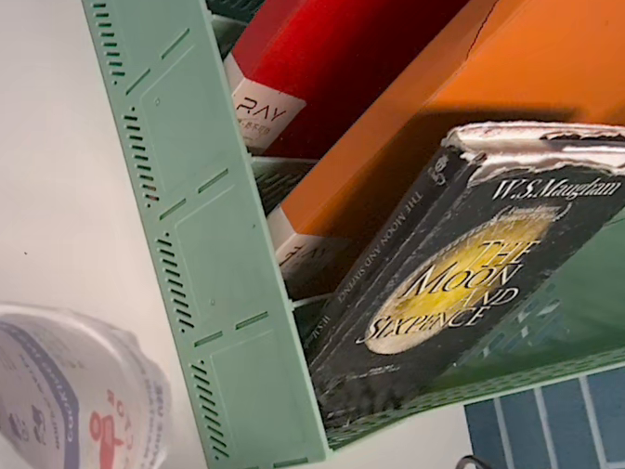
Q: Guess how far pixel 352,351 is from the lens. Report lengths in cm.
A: 37.0
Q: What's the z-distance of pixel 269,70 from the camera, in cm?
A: 37.4
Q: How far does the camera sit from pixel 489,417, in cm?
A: 75.1
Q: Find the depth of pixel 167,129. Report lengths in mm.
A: 395
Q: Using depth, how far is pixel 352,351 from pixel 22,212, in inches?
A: 7.9
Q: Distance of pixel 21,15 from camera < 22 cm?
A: No
